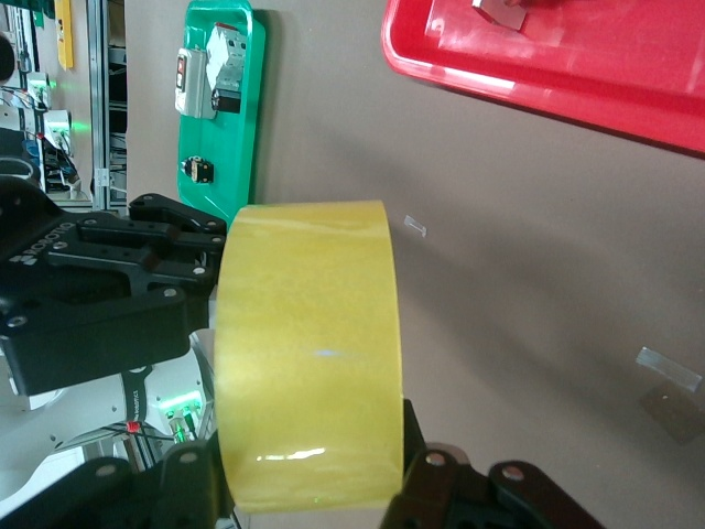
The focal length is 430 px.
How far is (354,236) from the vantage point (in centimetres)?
13.6

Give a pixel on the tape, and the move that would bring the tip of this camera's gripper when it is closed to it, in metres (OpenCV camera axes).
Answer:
[310, 363], offset (-0.002, -0.033, -0.047)

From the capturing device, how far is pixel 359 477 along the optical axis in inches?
4.68

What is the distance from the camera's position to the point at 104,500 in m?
0.102

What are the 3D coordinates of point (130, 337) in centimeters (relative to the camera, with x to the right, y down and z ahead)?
(-9.5, 3.0, 18.0)

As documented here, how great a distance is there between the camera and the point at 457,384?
36.2 centimetres

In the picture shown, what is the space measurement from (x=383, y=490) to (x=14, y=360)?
14.8 centimetres

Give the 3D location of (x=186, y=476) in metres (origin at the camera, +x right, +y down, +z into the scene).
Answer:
(-0.042, 0.053, 0.106)

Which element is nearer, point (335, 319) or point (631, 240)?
point (335, 319)

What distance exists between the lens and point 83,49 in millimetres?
1739

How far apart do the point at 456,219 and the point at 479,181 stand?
3.7 cm

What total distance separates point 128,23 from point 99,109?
2.537ft

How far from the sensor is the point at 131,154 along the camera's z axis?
122.0 centimetres

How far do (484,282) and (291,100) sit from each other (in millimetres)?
343

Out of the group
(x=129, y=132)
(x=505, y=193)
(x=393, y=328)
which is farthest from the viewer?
(x=129, y=132)

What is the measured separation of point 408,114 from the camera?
377 millimetres

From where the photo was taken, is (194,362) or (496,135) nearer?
(496,135)

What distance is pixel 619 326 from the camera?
10.18 inches
